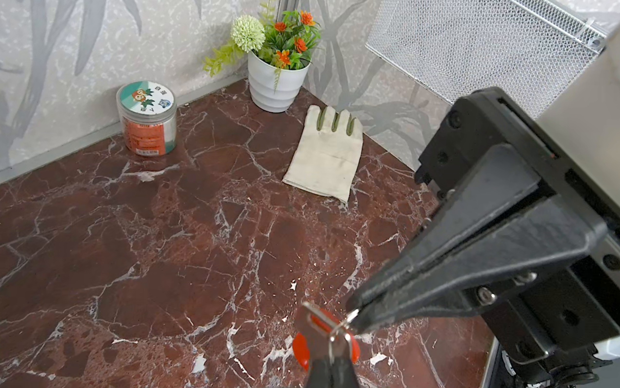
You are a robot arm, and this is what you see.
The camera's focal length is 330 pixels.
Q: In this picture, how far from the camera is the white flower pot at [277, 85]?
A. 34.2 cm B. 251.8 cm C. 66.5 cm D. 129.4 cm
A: C.
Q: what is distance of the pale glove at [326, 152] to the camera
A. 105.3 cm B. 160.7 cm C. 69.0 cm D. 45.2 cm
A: C.
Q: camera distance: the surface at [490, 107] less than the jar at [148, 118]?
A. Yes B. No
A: A.
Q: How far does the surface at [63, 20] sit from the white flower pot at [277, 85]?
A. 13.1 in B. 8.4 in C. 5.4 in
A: A.
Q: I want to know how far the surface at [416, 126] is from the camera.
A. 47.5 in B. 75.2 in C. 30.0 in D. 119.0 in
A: C.
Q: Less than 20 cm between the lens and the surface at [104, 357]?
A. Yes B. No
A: B.
